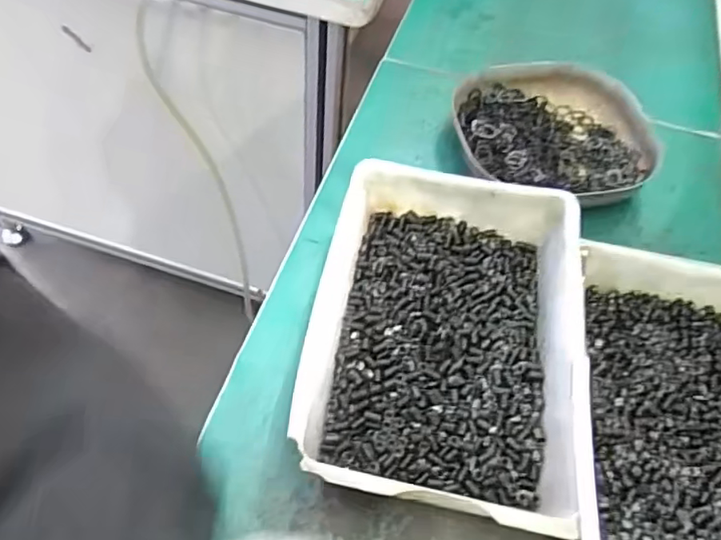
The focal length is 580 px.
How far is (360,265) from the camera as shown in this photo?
35.6 centimetres

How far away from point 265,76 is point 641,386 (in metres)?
0.55

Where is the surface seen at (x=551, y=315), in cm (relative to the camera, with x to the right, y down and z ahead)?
(11.0, 2.6, 33.4)

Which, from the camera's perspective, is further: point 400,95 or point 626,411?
point 400,95

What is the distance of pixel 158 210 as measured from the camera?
3.169 ft

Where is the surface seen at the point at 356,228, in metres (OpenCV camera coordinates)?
(-0.003, -0.026, 0.364)

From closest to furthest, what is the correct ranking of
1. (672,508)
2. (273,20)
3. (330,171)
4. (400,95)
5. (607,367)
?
(672,508), (607,367), (330,171), (400,95), (273,20)

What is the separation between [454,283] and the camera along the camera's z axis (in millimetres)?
363

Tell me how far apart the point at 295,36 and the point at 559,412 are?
0.51 m

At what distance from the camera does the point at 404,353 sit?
0.32m

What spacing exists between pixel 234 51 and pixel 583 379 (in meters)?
0.56

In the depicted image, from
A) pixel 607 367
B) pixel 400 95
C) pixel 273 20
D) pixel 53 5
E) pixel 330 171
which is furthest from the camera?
pixel 53 5

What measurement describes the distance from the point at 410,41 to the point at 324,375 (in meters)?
0.36

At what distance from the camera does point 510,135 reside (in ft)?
1.47

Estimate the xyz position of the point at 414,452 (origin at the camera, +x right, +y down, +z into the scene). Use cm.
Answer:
(2.8, 9.5, 30.3)

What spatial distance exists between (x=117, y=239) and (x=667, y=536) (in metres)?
0.97

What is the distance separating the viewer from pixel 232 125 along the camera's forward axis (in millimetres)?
776

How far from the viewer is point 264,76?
703 millimetres

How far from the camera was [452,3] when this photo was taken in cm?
58.4

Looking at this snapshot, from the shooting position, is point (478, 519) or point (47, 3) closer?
point (478, 519)

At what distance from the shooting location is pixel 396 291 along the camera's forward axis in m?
0.34

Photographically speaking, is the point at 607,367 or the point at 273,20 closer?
the point at 607,367

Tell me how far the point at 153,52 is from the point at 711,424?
2.251 ft
